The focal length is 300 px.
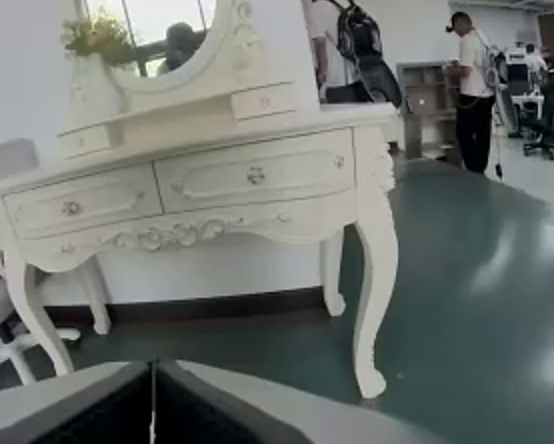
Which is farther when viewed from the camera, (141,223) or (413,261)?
(413,261)

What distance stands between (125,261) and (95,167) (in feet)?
2.121

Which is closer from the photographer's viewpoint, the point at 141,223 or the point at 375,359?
the point at 141,223

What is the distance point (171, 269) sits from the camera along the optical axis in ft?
3.633

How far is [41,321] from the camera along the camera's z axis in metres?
0.642

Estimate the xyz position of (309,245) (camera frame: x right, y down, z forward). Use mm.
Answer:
(117, 83, 1156)

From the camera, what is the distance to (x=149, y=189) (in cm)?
57.8

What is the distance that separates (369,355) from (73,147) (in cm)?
102.7

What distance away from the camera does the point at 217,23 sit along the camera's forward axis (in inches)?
31.76

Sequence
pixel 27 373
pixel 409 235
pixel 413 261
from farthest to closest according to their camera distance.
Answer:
pixel 409 235, pixel 413 261, pixel 27 373

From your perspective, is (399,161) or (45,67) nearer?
(45,67)

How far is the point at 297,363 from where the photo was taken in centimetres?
99.0

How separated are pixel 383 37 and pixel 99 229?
4.012 m

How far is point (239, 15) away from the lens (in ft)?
2.670

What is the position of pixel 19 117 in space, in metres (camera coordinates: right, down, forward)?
(-0.897, -0.400, 0.783)

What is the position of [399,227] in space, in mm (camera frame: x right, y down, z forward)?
(695, 29, 1813)

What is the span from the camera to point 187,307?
3.836 ft

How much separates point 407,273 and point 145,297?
1.131 m

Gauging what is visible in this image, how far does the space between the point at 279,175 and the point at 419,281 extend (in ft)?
3.321

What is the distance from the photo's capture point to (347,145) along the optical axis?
23.81 inches

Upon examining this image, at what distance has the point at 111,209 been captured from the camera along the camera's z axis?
0.572m

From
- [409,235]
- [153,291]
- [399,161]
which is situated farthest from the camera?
[399,161]

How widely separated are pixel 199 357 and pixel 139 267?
41.4cm
